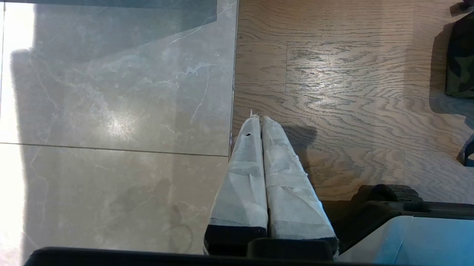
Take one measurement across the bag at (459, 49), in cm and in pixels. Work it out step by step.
Real span ≈ 19.1 cm
Endpoints: (459, 19), (459, 97)
Span in the image = 97 − 19 = 78 px
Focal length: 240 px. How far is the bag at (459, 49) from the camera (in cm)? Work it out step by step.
Distance from the camera = focal length × real span ÷ span in the image = 240 × 19.1 ÷ 78 = 58.8 cm
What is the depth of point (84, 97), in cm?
61.2
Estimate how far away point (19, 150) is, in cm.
62.8
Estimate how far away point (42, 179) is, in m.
0.625
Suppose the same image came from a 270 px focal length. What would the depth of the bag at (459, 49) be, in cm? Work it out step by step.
Distance from the camera = focal length × real span ÷ span in the image = 270 × 19.1 ÷ 78 = 66.1 cm
